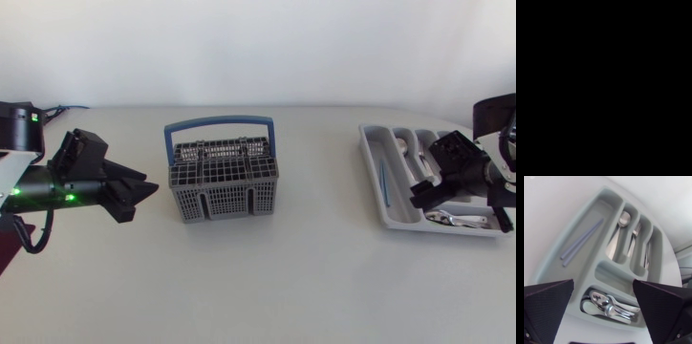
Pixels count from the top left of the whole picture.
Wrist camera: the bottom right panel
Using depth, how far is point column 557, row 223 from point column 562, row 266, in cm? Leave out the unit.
10.7
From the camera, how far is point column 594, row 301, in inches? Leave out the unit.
7.8
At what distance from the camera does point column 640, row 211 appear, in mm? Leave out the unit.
329
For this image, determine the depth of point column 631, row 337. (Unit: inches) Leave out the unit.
8.8
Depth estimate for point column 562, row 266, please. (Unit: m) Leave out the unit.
0.200
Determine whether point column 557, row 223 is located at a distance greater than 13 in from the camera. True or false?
False
